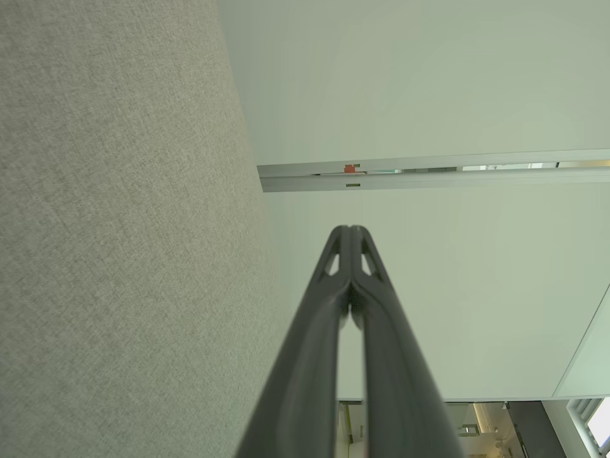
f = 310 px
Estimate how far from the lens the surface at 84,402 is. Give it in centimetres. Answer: 17.2 centimetres.
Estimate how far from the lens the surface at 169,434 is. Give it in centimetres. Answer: 23.4 centimetres.
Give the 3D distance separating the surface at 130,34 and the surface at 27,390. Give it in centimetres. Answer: 20.4 centimetres.
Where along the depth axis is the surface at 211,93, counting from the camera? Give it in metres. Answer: 0.307 metres.
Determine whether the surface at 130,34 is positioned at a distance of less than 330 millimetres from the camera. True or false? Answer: True.
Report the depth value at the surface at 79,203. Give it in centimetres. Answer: 16.9 centimetres.
